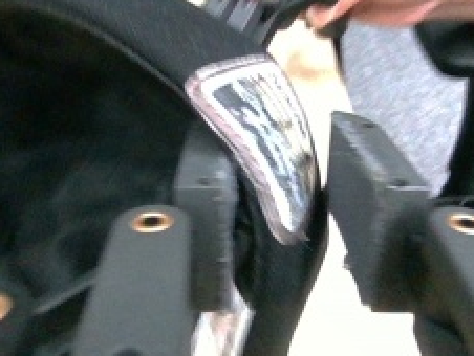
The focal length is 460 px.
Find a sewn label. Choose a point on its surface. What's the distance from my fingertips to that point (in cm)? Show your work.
Where the fingertips would meet: at (280, 151), depth ≈ 11.4 cm
Sewn label: at (259, 132), depth ≈ 8.8 cm
Forward = object depth - fingertip depth = 8.8 - 11.4 = -2.6 cm
Right of the fingertips ≈ -0.6 cm
Down from the fingertips ≈ -0.5 cm
Straight-line distance = √(forward² + right² + down²) = √((-2.6)² + (-0.6)² + (-0.5)²) = 2.7 cm
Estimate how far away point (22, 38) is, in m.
0.160
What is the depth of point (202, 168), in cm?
8.1
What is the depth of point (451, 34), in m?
0.347
